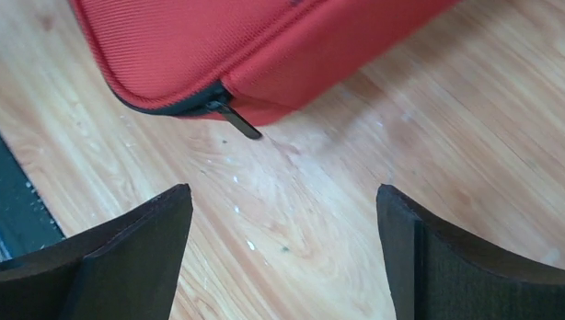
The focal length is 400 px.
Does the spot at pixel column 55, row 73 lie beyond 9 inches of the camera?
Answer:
yes
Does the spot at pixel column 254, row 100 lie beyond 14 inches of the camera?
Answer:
no
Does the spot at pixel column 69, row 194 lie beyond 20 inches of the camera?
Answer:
no
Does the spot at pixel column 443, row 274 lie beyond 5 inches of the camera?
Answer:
no
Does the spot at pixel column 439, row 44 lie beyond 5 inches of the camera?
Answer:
yes
